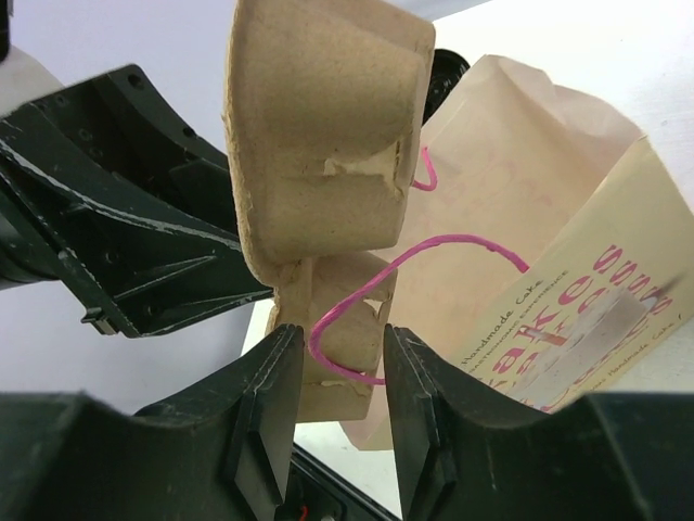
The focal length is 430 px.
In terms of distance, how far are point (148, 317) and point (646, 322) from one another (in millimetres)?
360

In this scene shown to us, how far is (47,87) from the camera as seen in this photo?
0.184 m

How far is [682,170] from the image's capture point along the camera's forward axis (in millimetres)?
390

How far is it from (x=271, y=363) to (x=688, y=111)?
0.483 m

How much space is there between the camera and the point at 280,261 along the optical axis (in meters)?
0.131

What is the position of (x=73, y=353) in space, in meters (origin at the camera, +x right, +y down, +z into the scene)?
(-0.436, 0.151, 0.677)

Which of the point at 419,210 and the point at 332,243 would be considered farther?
the point at 419,210

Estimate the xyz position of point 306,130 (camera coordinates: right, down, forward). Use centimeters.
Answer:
(-1.0, -3.3, 11.0)

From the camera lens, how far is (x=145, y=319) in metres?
0.186

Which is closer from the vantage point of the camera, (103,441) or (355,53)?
(103,441)

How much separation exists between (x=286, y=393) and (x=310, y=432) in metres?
0.582

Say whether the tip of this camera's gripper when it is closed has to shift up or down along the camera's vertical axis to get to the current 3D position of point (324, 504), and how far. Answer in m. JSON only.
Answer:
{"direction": "down", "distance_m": 0.317}

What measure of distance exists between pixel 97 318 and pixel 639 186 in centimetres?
25.5

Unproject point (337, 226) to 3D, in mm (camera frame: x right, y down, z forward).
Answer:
(-2, -10, 127)

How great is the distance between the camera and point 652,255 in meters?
0.259

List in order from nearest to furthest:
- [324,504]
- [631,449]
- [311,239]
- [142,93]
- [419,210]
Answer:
[631,449] < [311,239] < [142,93] < [419,210] < [324,504]

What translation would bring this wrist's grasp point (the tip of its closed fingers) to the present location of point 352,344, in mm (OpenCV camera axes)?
(6, 15, 20)

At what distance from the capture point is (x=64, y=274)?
175 millimetres

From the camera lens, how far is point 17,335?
62.5cm

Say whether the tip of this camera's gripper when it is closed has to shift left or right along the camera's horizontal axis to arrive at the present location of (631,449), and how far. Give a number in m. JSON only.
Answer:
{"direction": "right", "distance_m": 0.024}

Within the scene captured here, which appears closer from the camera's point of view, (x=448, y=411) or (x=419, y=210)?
(x=448, y=411)

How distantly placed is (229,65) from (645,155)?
179 mm

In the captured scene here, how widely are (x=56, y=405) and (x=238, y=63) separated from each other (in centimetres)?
8.5

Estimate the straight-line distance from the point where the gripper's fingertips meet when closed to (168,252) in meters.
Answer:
0.075

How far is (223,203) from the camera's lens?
0.201 meters

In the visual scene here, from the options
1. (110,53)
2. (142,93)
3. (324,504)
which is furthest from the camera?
(110,53)

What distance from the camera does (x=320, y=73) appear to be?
0.102m
